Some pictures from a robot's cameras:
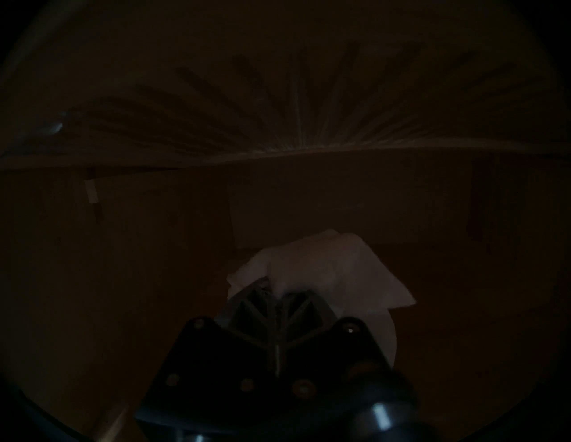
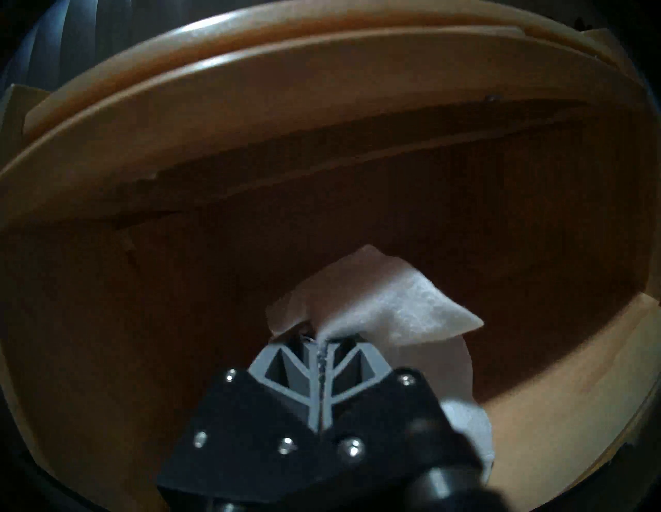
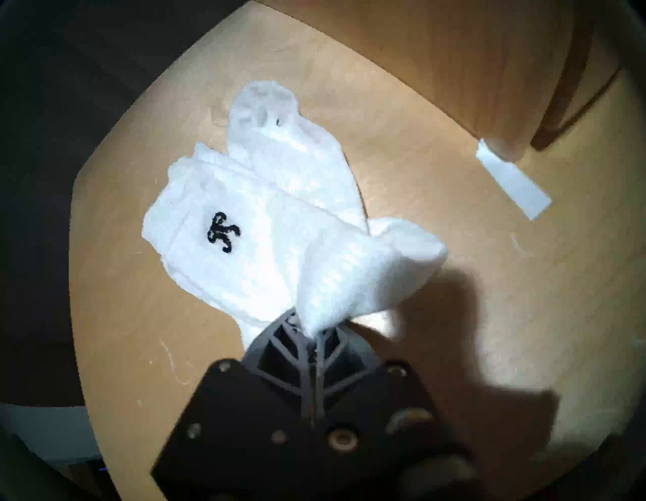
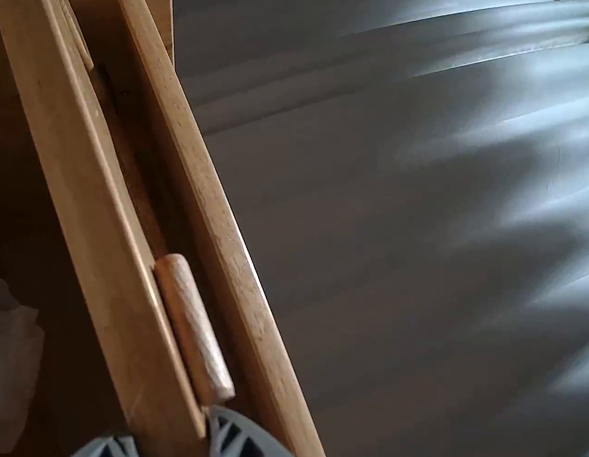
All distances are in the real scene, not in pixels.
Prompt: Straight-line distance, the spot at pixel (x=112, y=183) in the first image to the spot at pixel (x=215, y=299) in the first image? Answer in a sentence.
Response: They're about 5.8 inches apart.

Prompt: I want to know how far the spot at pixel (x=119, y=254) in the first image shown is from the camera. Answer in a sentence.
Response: It's about 5.3 inches away.

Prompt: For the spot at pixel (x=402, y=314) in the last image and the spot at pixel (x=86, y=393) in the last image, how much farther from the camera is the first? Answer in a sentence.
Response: The spot at pixel (x=402, y=314) in the last image is farther by 27.8 inches.

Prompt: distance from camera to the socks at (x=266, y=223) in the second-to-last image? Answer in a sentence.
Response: I'd estimate 5.4 inches.

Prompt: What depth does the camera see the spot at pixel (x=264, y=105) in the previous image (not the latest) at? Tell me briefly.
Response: Maybe 6.4 inches.

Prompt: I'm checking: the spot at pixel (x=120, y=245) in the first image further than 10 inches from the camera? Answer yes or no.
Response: no

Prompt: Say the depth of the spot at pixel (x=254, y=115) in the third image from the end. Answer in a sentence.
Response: The spot at pixel (x=254, y=115) in the third image from the end sits about 2.5 inches away.

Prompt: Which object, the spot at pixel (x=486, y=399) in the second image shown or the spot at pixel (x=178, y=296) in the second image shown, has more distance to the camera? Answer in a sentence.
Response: The spot at pixel (x=178, y=296) in the second image shown sits farther back.

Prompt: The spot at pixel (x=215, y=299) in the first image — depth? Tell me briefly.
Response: 8.7 inches, roughly.

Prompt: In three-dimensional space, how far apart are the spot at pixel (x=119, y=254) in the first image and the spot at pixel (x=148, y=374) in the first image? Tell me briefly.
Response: Around 3.5 inches, point to point.

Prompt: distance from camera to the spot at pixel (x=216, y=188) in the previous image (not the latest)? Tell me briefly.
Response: 6.2 inches, roughly.

